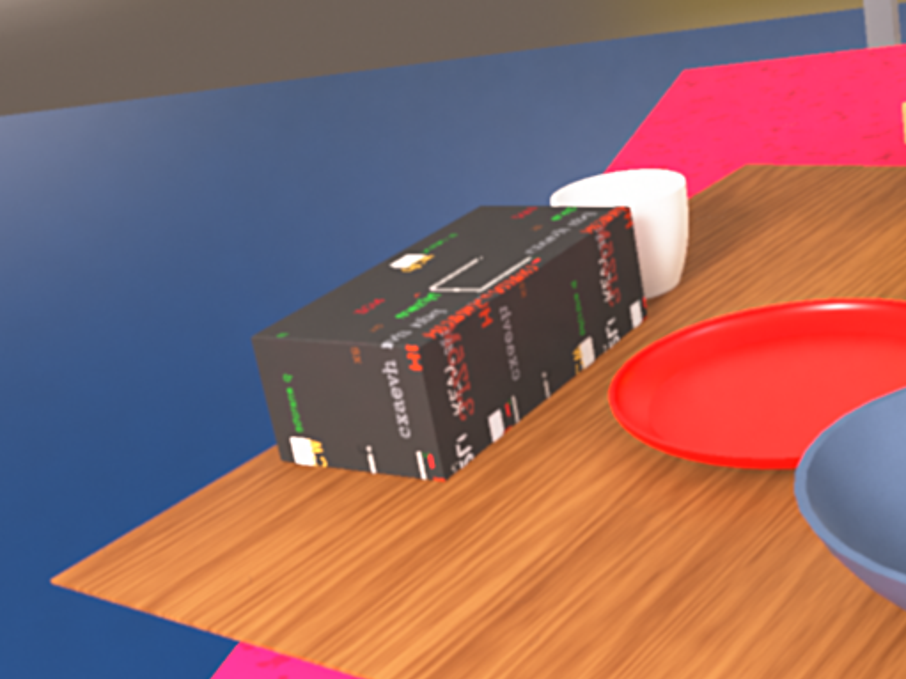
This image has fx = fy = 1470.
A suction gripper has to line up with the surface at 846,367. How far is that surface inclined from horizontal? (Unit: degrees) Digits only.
0
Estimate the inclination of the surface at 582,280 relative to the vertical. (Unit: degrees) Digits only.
0
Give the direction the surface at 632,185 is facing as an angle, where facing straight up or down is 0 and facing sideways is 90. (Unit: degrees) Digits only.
88
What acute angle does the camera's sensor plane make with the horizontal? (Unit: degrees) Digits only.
70
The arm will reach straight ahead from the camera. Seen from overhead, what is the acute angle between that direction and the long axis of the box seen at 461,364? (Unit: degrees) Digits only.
38
